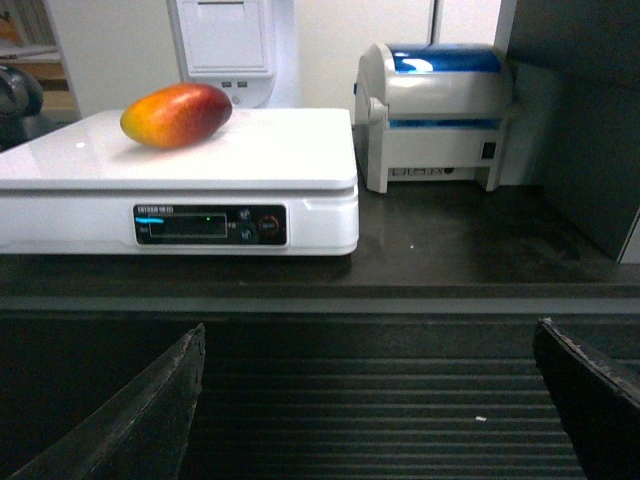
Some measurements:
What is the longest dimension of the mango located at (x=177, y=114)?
roughly 11.2 centimetres

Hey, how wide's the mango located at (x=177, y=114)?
roughly 6.0 centimetres

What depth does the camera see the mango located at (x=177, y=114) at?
roughly 37.9 centimetres

